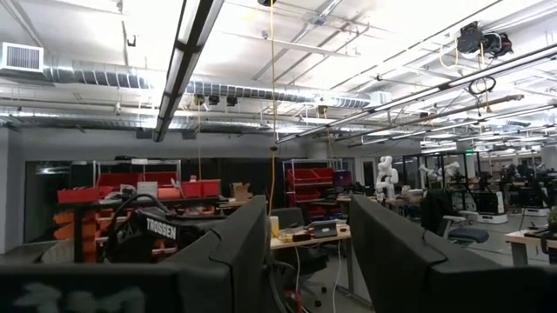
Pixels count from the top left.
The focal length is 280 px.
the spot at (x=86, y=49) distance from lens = 3.26 meters
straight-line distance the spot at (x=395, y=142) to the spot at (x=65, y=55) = 5.60 meters
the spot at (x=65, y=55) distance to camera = 3.33 meters
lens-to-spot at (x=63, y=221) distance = 2.24 meters
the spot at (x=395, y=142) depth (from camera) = 5.79 meters
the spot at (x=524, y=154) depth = 5.30 meters
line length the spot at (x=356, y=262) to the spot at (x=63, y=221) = 2.81 meters
